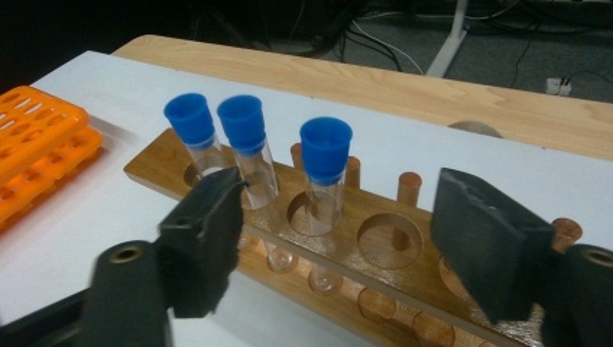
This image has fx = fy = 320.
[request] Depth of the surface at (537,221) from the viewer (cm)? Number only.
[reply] 6.4
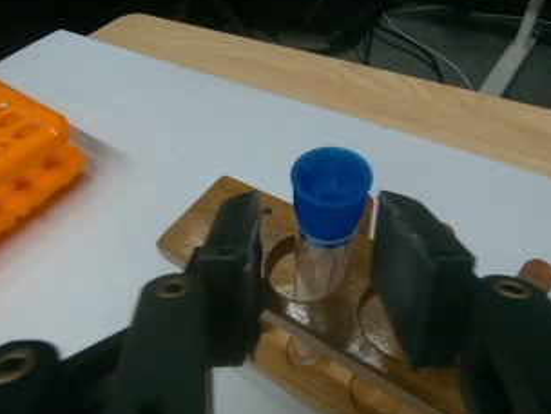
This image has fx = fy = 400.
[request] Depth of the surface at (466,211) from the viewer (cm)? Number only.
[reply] 22.3
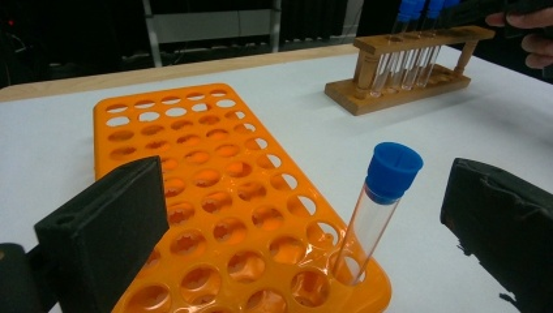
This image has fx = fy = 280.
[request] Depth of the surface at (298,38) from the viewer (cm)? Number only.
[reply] 251.1
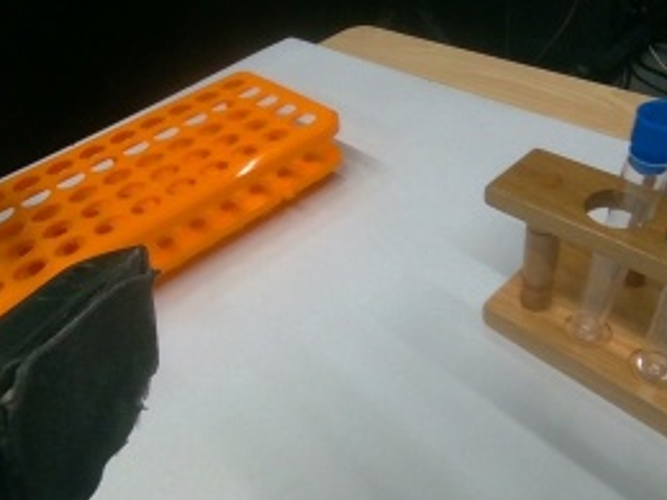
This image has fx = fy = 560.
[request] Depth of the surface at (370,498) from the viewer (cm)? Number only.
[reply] 22.2
